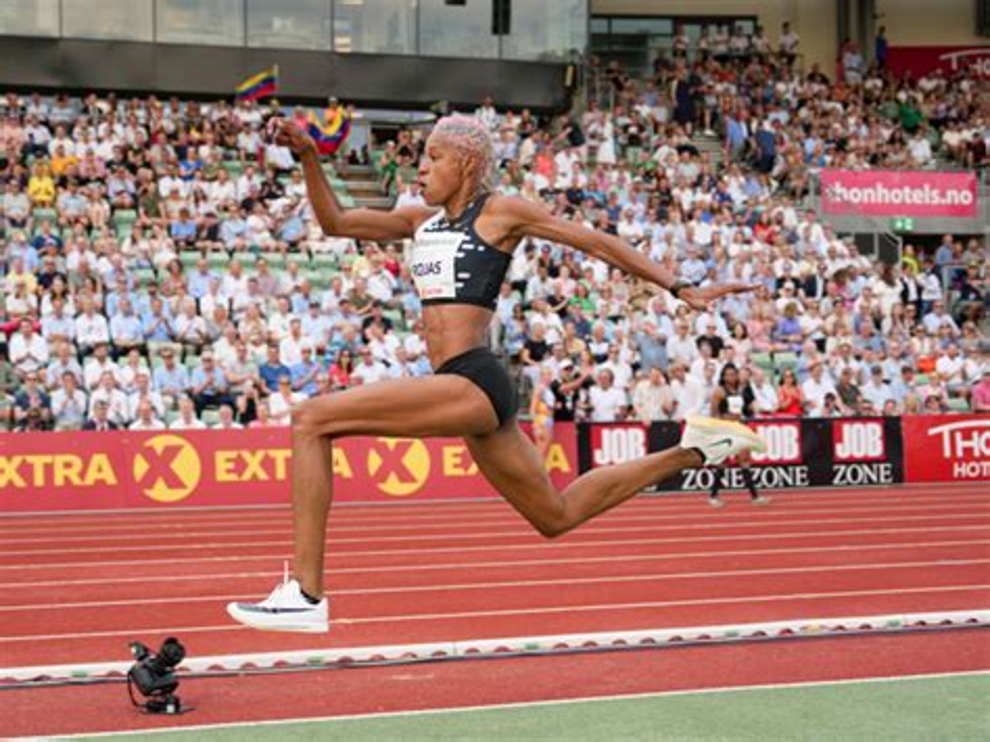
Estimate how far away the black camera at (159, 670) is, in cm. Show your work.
Endpoints: (168, 636), (168, 713)
Actual span ≈ 31.9 cm
Span in the image = 713 - 636 = 77 px
Focal length ≈ 1480 px
Distance = focal length × actual span / span in the image = 1480 × 31.9 / 77 = 613.1 cm
